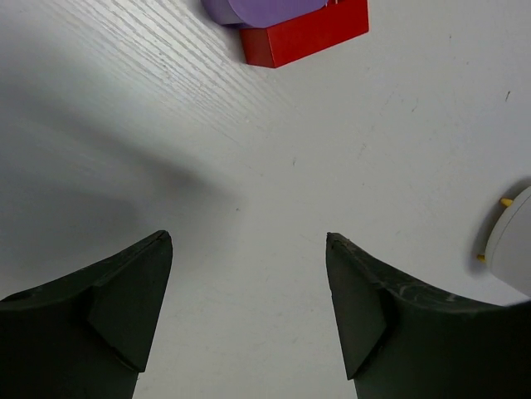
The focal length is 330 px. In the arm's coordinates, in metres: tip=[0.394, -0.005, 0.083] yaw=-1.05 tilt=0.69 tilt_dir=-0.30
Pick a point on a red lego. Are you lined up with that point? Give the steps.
Red lego: pixel (275, 46)
Going straight down, the gripper lands at: (194, 189)
Offset right in the image ≈ 0.035 m
Offset up in the image ≈ 0.081 m
Image right, in the arm's axes = (cos(yaw), sin(yaw)) = (cos(-1.05), sin(-1.05)) = (0.498, -0.867)
Image up, in the arm's axes = (-sin(yaw), cos(yaw)) = (0.867, 0.498)
Move = offset right × image right + offset up × image up = 0.035 × (0.498, -0.867) + 0.081 × (0.867, 0.498) = (0.088, 0.010) m
Target = tip + move = (0.394, -0.005) + (0.088, 0.010) = (0.482, 0.005) m
Length of the move = √(0.088² + 0.010²) = 0.089 m
Lined up (within 0.02 m)? 0.089 ≥ 0.02, so no
